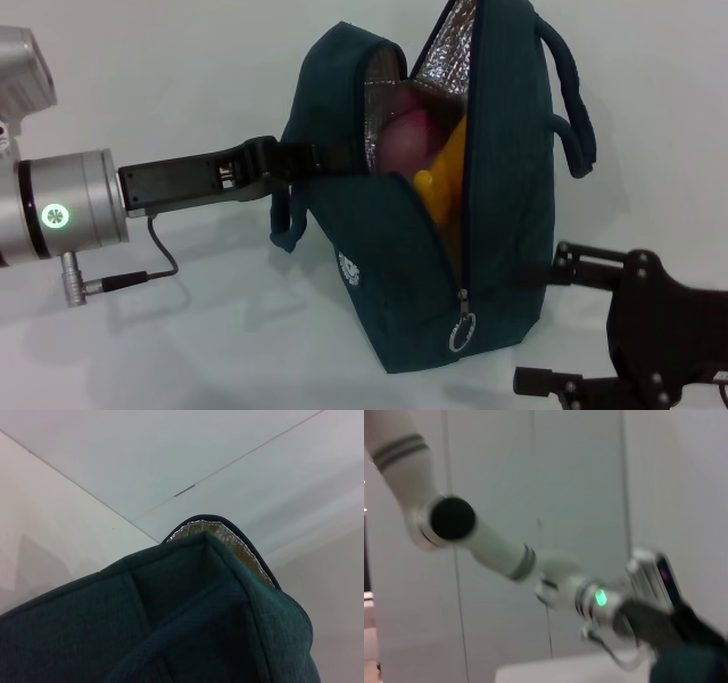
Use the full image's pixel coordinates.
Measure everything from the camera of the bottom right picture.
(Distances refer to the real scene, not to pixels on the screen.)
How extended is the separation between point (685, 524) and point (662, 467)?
0.776 feet

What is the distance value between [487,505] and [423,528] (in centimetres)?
108.9

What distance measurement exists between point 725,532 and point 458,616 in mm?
1073

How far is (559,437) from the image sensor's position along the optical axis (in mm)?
1534

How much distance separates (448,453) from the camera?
1.54 m

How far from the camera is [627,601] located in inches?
15.67

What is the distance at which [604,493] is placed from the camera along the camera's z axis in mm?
1518

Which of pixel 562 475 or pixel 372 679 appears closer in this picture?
pixel 562 475

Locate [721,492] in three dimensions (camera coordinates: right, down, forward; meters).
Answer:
(0.427, -0.130, 0.866)

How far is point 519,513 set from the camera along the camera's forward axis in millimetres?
1534

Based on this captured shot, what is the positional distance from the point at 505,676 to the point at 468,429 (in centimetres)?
114.9

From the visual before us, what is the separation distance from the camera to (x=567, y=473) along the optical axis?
5.014 ft

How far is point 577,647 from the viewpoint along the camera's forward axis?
1.54 meters

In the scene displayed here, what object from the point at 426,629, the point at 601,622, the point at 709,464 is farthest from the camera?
the point at 426,629

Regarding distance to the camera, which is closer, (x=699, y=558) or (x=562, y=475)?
(x=699, y=558)

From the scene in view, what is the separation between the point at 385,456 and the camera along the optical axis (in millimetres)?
455

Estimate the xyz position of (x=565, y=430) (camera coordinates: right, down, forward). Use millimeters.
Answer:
(83, -498, 1534)
